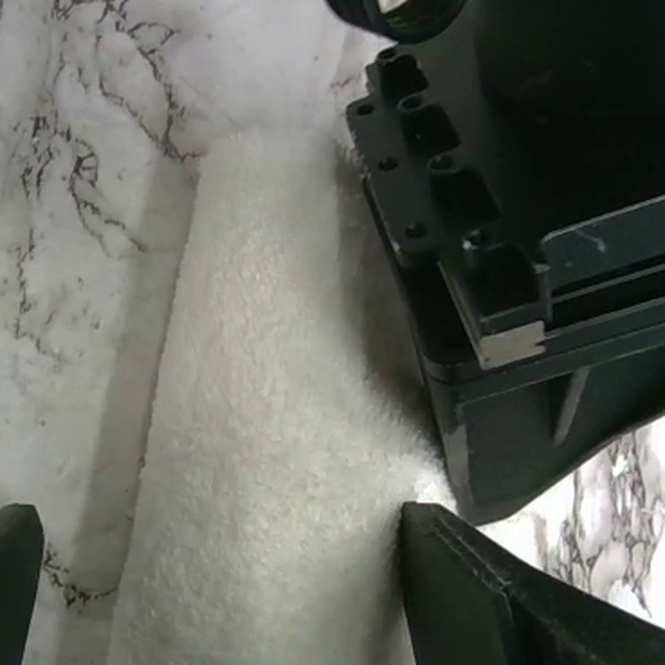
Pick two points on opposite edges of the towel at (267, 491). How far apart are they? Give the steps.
Real size ≈ 6.2 cm
Endpoints: (141, 491), (440, 491)
Size in the image = 440 - 141 = 299 px
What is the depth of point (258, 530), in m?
0.15
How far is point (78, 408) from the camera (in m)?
0.17
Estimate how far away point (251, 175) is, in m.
0.17
